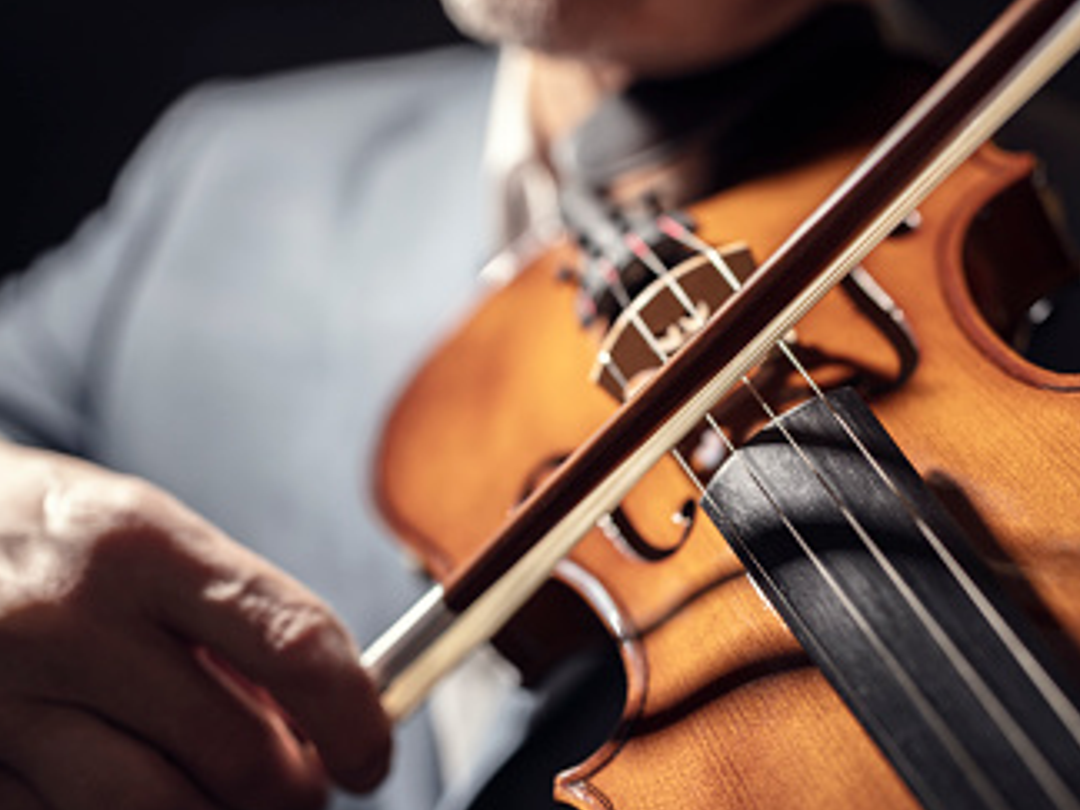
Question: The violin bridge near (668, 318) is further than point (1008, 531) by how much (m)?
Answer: 0.073 meters.

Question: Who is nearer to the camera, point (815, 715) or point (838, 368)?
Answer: Point (815, 715).

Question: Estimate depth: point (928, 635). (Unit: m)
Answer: 0.174 meters.

